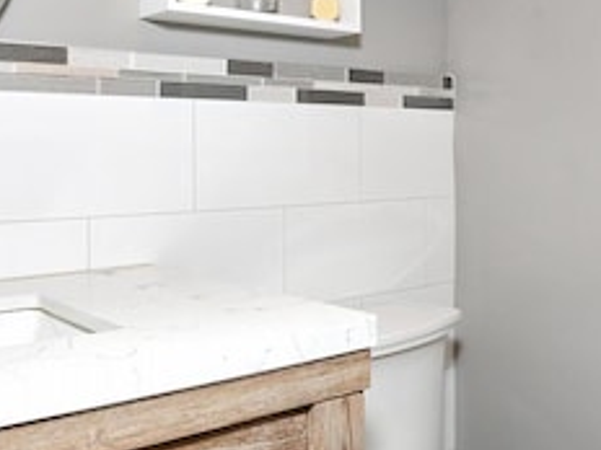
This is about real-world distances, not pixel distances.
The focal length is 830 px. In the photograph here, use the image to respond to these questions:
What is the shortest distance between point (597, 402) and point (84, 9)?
4.08 ft

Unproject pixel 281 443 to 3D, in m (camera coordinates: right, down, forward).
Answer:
(-0.02, 0.24, 0.94)

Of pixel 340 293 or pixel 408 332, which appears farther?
pixel 340 293

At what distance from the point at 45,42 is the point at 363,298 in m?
0.84

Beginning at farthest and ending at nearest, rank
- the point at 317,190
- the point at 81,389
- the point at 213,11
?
the point at 317,190 → the point at 213,11 → the point at 81,389

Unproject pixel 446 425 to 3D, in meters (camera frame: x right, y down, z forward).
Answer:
(0.34, 0.46, 1.97)

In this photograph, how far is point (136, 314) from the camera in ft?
3.32

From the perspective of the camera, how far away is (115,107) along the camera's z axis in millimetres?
1395

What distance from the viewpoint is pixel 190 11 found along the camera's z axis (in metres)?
1.39

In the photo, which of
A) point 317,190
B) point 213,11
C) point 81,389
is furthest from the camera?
point 317,190

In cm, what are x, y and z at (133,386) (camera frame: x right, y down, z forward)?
(-16, 15, 80)

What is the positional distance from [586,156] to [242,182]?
0.70m

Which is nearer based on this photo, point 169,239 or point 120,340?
point 120,340

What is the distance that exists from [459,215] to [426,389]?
1.73 feet

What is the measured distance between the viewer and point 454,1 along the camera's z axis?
1908mm

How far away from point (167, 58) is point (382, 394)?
2.31 feet

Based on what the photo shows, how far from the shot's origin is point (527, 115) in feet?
5.80

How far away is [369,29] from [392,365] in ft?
2.44

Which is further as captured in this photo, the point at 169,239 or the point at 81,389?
the point at 169,239

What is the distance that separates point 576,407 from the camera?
1.73m

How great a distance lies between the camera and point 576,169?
1684 mm

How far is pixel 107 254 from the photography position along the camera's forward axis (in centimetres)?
140

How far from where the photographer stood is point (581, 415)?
5.64 feet
